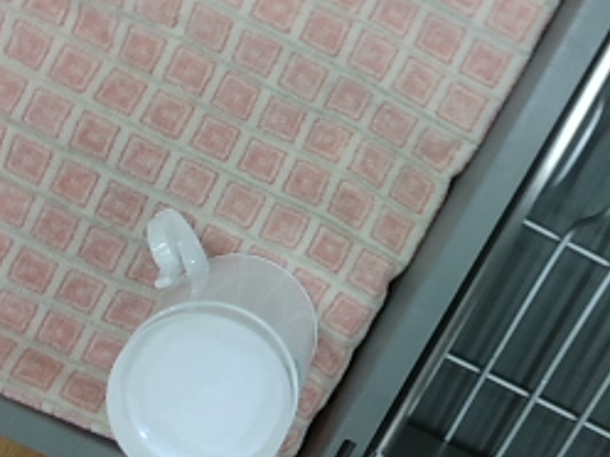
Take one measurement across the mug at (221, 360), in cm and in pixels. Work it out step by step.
Real size ≈ 6.4 cm
Endpoints: (131, 337), (303, 381)
Size in the image = sqrt((303 - 131)^2 + (381 - 337)^2) = 178 px
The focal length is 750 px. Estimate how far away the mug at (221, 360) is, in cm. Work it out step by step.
Depth = focal length * real size / size in the image = 750 * 6.4 / 178 = 27.0 cm
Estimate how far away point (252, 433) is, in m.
0.271
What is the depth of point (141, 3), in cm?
31.8
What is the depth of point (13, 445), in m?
0.457
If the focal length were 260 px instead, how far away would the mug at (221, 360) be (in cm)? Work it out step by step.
Depth = focal length * real size / size in the image = 260 * 6.4 / 178 = 9.3 cm
